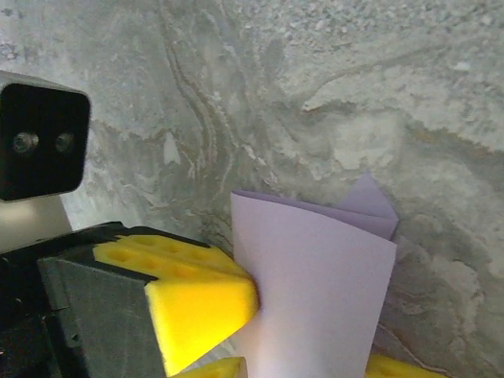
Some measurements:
fingertips to the paper at (x=321, y=269): 0.03 metres
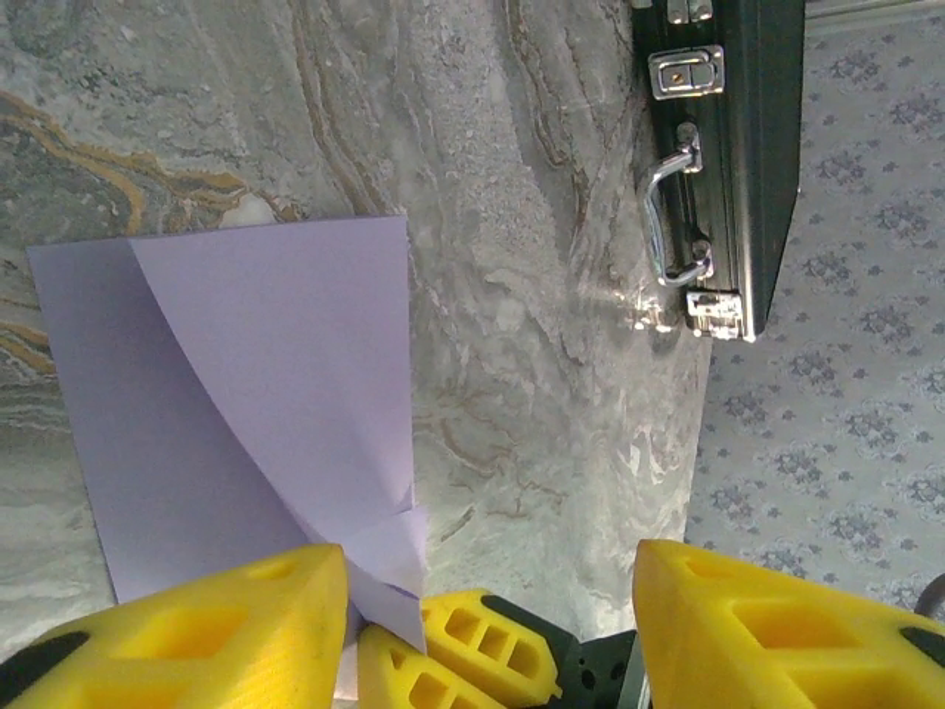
fingertips to the chrome latch at (x=690, y=73): 0.32 metres
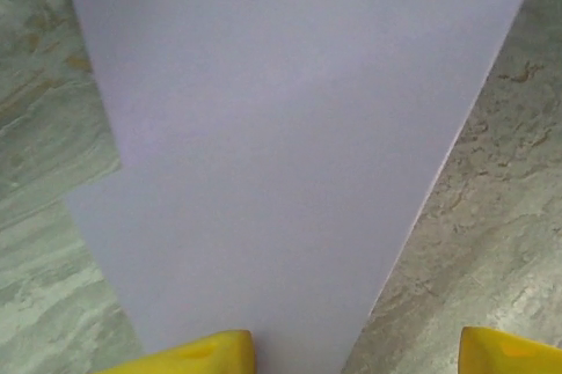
fingertips to the pale lilac paper plane at (x=292, y=56): 0.08 metres
